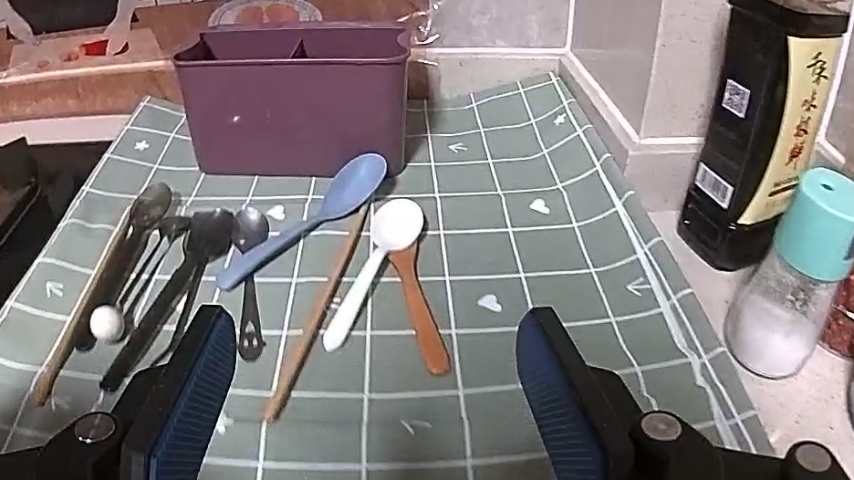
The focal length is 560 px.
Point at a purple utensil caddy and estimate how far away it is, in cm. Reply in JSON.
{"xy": [277, 99], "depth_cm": 42.8}
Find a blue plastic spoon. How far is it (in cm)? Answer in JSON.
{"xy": [359, 178], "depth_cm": 41.8}
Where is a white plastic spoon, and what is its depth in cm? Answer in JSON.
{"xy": [400, 219], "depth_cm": 38.5}
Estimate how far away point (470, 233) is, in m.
0.395
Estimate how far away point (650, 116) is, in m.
0.384
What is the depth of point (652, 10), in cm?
35.7
